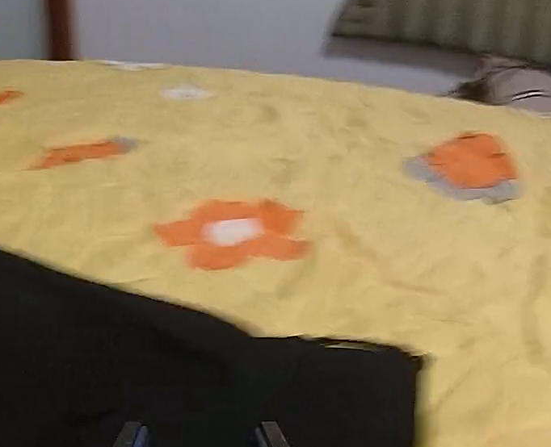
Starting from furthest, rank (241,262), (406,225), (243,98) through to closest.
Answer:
1. (243,98)
2. (406,225)
3. (241,262)

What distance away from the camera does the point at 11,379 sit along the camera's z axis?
0.212 m

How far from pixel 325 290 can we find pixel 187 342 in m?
0.116

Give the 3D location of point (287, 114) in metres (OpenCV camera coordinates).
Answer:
(0.014, -0.117, 0.642)

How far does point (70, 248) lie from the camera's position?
35.8 cm

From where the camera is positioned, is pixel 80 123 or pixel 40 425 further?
pixel 80 123

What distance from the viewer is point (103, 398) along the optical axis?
0.205 metres

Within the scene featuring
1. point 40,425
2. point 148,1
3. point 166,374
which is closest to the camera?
point 40,425

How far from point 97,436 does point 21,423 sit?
0.104 ft

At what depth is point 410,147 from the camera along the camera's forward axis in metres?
0.565

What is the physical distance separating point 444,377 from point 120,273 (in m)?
0.186

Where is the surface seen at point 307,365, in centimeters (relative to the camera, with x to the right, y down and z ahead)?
(1.2, 5.3, 22.3)

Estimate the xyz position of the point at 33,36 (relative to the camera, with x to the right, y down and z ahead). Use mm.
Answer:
(-653, -537, 1524)

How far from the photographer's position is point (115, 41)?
1.604 meters

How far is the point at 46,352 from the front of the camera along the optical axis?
0.227 m

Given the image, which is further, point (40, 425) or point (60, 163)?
point (60, 163)

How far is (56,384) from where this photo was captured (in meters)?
0.211

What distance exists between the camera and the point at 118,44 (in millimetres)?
1605

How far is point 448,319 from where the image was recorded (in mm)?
314

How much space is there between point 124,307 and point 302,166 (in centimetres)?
27.3

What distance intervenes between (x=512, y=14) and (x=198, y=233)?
46.49 inches

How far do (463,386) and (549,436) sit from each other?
4.8 cm

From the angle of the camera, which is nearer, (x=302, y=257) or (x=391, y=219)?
(x=302, y=257)
